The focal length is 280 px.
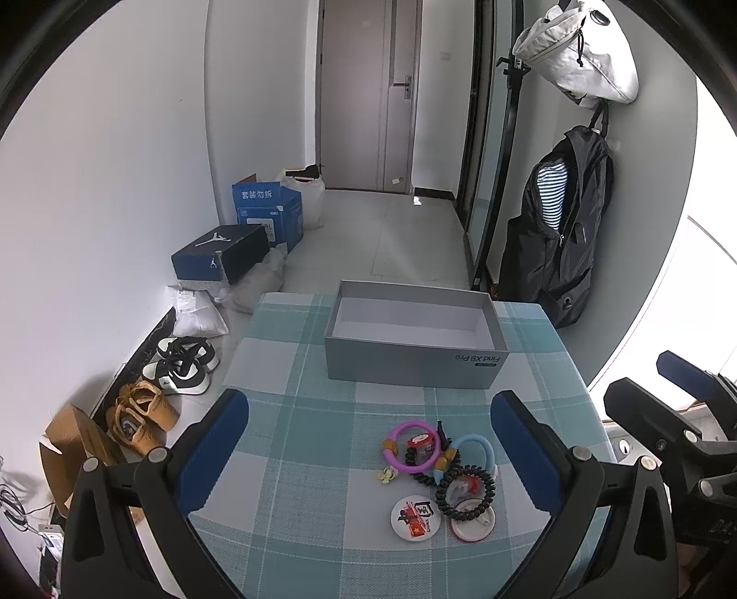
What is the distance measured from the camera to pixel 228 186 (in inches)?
46.86

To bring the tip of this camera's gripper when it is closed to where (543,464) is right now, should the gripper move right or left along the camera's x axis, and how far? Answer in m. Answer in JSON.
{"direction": "right", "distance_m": 0.051}

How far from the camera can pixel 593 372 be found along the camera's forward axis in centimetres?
43.7

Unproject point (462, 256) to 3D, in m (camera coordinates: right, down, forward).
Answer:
(0.509, -0.314, 1.459)

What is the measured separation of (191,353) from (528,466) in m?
0.89

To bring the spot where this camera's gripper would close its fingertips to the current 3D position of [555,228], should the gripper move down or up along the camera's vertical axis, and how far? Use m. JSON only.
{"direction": "up", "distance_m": 0.200}

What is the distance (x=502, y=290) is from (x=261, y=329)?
1.855 feet

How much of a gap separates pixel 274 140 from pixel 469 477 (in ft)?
6.52

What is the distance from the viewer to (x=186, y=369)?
0.69 metres

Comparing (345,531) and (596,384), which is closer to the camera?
(345,531)

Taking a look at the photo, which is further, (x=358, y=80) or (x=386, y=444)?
(x=358, y=80)

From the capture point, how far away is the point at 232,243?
0.93 meters

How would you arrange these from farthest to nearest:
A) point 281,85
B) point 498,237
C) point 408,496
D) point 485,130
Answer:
1. point 281,85
2. point 485,130
3. point 498,237
4. point 408,496

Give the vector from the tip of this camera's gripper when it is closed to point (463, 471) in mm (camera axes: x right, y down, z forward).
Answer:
(78, 94, 68)

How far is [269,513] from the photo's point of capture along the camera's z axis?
0.18 m

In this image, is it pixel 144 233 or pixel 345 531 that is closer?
pixel 345 531

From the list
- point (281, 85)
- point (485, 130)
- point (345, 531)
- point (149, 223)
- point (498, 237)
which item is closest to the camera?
point (345, 531)

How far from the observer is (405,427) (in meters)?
0.25

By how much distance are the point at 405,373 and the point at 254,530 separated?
0.684ft

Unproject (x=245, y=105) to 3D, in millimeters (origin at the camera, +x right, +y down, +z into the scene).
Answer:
(-655, -1112, 1105)

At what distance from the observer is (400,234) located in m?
1.63

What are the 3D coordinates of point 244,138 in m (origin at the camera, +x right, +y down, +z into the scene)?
(-0.665, -0.946, 1.214)

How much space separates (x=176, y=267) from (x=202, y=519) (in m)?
0.99

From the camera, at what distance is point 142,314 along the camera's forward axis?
76.2 cm

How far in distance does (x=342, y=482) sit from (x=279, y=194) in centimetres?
126.1

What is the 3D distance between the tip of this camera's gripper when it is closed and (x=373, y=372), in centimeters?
15.5

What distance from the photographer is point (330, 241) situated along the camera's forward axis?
60.05 inches
